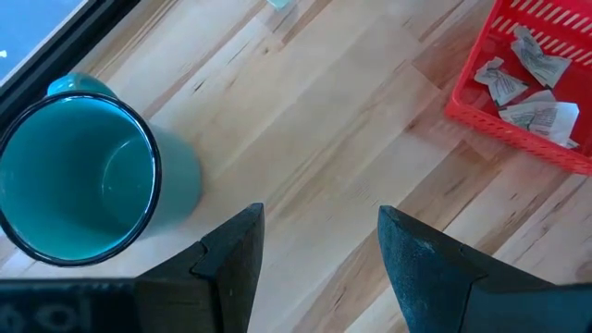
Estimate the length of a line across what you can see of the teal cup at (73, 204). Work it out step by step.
Physical size ≈ 10.9 cm
Endpoints: (35, 258), (139, 115)
Apparent size = √((139 - 35)² + (258 - 115)²) = 177 px
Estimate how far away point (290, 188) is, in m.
0.277
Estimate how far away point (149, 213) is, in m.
0.182
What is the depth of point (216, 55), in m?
0.290
